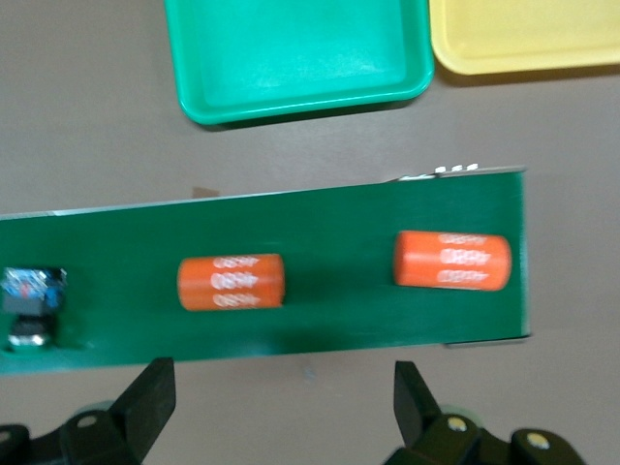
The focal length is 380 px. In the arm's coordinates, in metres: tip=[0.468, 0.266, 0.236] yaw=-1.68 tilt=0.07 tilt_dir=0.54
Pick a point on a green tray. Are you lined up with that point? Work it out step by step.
Green tray: at (123, 315)
Spot straight below the gripper: (306, 289)
Offset right in the image: about -0.170 m
Offset up in the image: about -0.024 m
Image right, in the arm's axes = (cos(yaw), sin(yaw)) = (cos(-1.68), sin(-1.68)) = (-0.109, -0.994)
Image up, in the arm's axes = (-sin(yaw), cos(yaw)) = (0.994, -0.109)
Move = offset right * image right + offset up * image up = -0.170 * (-0.109, -0.994) + (-0.024) * (0.994, -0.109) = (-0.005, 0.172) m
Target = tip + move = (0.468, 0.266) + (-0.005, 0.172) = (0.463, 0.438) m
Length of the move = sqrt((-0.005)^2 + 0.172^2) = 0.172 m
Lined up (within 0.02 m)? 0.172 >= 0.02, so no
